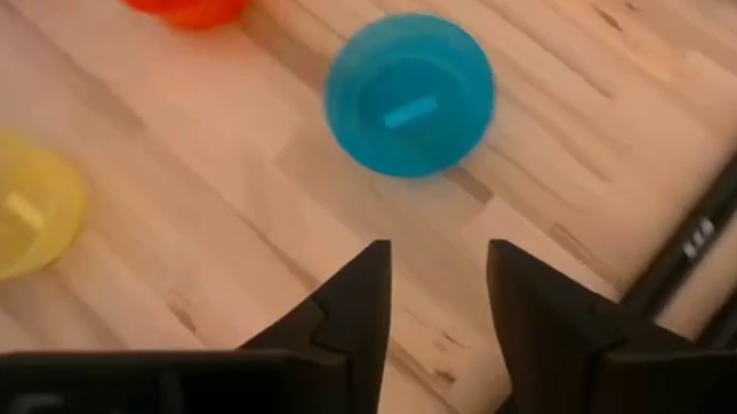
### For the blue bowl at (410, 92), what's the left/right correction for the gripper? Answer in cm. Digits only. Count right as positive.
-0.6

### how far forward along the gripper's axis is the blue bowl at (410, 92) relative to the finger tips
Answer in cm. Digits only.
25.2

